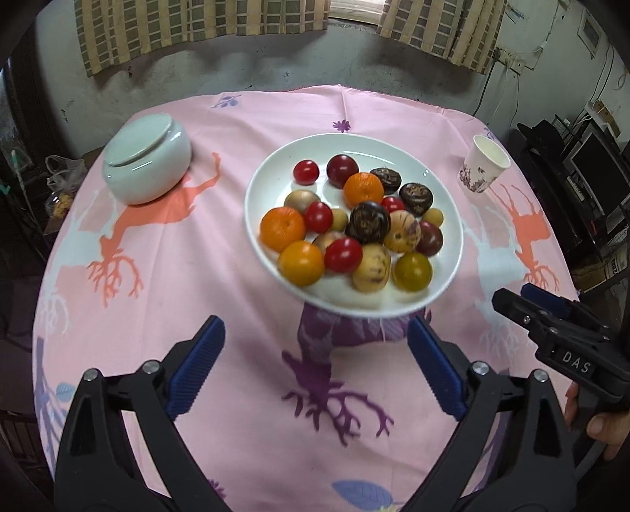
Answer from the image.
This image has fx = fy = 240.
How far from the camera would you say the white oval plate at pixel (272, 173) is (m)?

0.280

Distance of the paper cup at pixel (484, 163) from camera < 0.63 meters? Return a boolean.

True

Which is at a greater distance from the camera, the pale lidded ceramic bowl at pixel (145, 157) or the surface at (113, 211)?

surface at (113, 211)

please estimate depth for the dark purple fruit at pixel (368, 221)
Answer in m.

0.212

